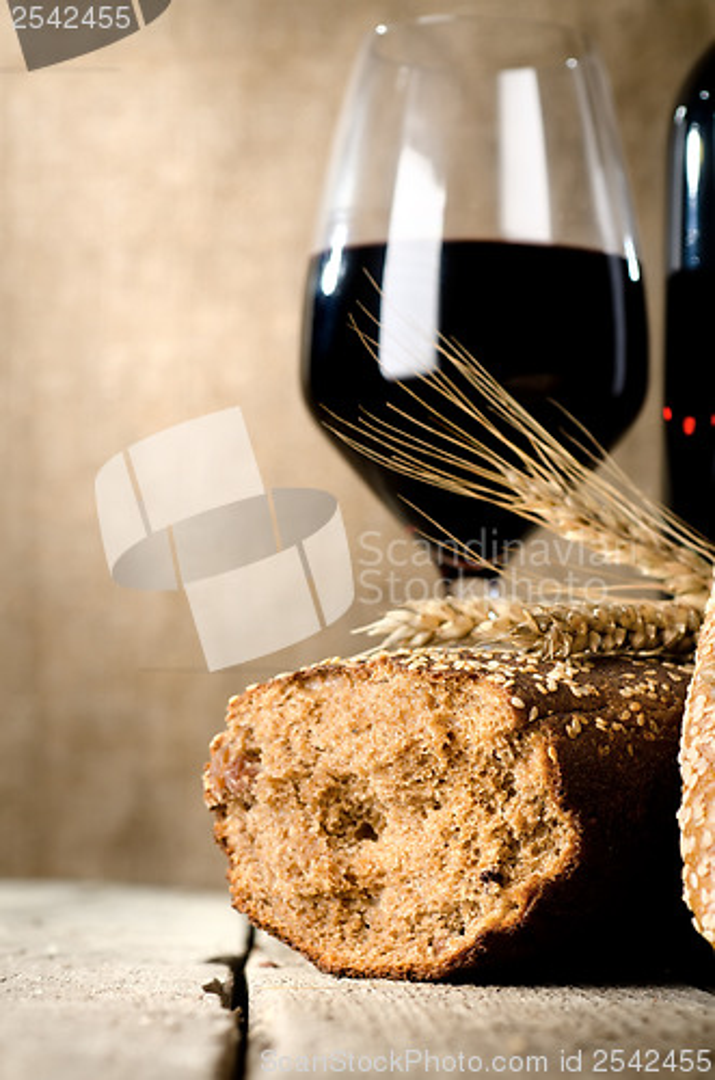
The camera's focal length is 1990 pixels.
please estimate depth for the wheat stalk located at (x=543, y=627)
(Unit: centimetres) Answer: Roughly 46.0 centimetres from the viewpoint.
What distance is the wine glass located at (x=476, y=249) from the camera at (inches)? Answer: I'd estimate 20.3 inches.
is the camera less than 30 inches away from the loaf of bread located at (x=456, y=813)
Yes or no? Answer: Yes
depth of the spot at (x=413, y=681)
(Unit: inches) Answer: Its depth is about 17.7 inches.
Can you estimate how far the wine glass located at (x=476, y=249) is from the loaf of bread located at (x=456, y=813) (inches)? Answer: They're about 6.0 inches apart.
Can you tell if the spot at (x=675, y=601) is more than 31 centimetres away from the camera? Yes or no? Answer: Yes
